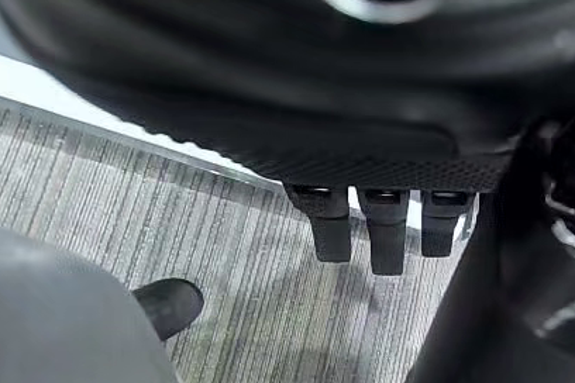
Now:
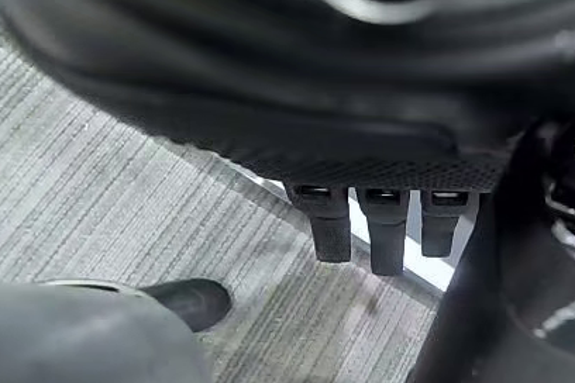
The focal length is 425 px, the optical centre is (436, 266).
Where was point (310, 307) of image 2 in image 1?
[286, 279]
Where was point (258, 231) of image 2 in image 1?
[208, 218]
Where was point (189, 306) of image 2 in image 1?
[160, 307]
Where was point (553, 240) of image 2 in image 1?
on the gripper
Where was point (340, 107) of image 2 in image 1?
on the gripper
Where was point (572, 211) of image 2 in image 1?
on the gripper
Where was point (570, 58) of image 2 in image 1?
on the gripper
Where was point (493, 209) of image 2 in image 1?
on the gripper
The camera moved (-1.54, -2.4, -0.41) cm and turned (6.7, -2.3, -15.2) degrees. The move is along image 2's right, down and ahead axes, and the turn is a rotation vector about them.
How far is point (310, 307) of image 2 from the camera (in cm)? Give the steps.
Match in image 1: (286, 279)
Lens distortion: small
Corrected for the turn = (286, 279) rotated by (-6.7, 2.3, 15.2) degrees = (299, 291)
Shift in y = 291 − 307 = -16 px
Pixels from centre = 291 − 266 = 25 px
Depth = (focal length × move down − pixels from centre × move ahead) / shift = (425 × (-2.4) − 25 × (-0.41)) / (-16) = (-1020 − (-10.25)) / (-16) = -1009.75 / (-16) = 63.1 cm
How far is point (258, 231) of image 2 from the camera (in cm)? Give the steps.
Match in image 1: (208, 218)
Lens distortion: small
Corrected for the turn = (208, 218) rotated by (-6.7, 2.3, 15.2) degrees = (246, 214)
Shift in y = 214 − 231 = -17 px
Pixels from centre = 214 − 266 = -52 px
Depth = (focal length × move down − pixels from centre × move ahead) / shift = (425 × (-2.4) − (-52) × (-0.41)) / (-17) = (-1020 − 21.32) / (-17) = -1041.32 / (-17) = 61.3 cm
